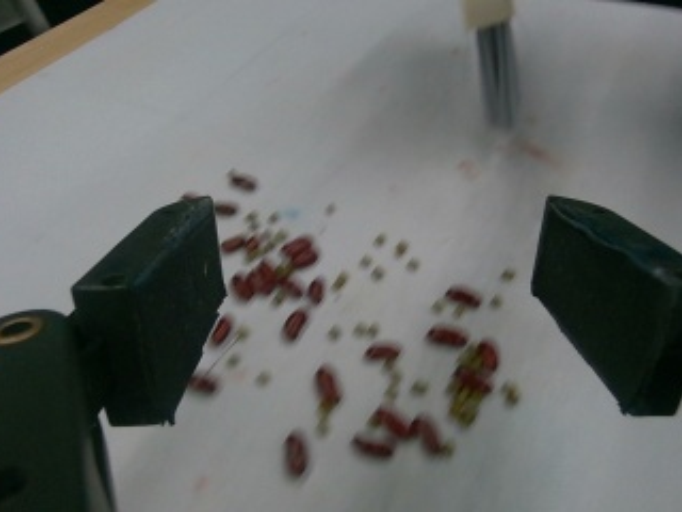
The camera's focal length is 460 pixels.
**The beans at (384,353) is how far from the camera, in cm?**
19.7

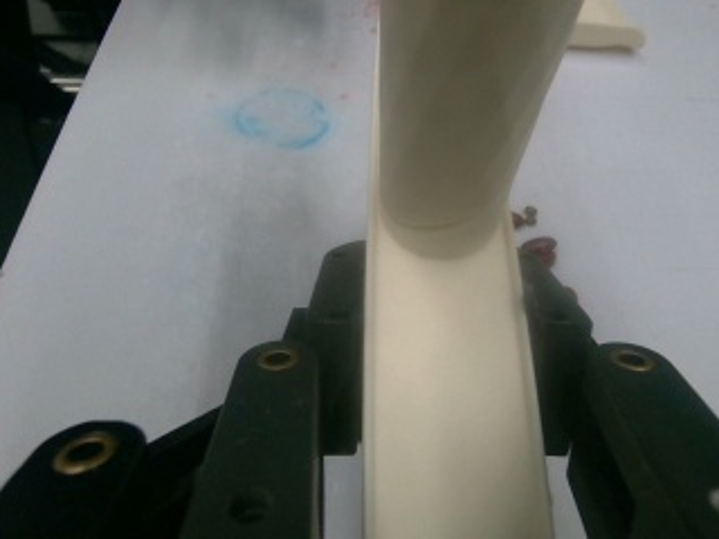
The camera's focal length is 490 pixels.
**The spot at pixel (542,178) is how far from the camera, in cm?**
23.7

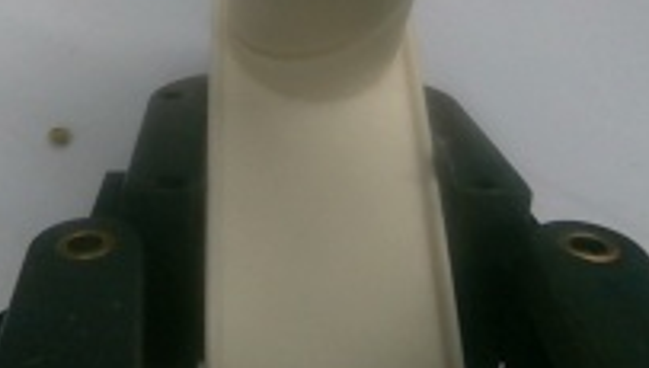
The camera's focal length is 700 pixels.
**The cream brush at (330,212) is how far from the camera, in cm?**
8.3

